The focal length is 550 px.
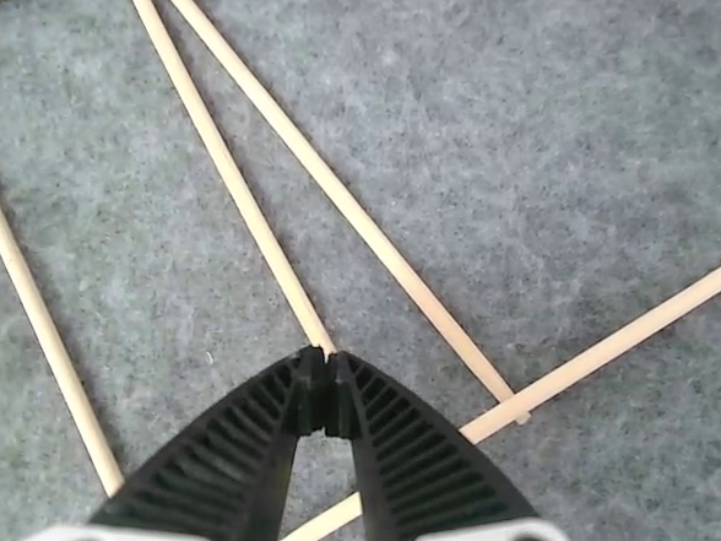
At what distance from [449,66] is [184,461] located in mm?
137

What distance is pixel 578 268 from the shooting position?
0.526ft

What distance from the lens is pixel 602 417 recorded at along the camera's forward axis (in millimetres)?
154

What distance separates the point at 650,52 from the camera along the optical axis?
165 mm

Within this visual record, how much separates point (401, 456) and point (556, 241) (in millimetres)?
93

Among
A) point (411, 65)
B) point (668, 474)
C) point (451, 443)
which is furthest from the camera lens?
point (411, 65)

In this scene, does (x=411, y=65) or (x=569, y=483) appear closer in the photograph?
(x=569, y=483)

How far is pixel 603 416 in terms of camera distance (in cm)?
15.4

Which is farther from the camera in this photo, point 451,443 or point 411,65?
point 411,65

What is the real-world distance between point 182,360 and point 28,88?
0.348 ft

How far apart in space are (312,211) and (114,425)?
89mm

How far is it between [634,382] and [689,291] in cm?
3.0

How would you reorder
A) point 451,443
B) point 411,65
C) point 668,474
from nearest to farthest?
point 451,443
point 668,474
point 411,65

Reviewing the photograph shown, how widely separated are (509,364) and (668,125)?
84mm

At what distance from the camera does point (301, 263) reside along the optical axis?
0.557 feet

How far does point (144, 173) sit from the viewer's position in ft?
0.59

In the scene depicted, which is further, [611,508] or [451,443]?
[611,508]

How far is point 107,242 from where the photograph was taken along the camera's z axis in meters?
0.18

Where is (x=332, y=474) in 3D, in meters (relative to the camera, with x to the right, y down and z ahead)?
(-0.008, 0.059, 0.161)

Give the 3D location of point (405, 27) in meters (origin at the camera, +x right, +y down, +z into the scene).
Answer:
(0.014, -0.077, 0.176)

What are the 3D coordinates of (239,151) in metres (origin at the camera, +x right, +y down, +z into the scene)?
(-0.038, -0.038, 0.177)

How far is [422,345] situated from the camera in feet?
0.53

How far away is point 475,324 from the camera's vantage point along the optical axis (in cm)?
16.2
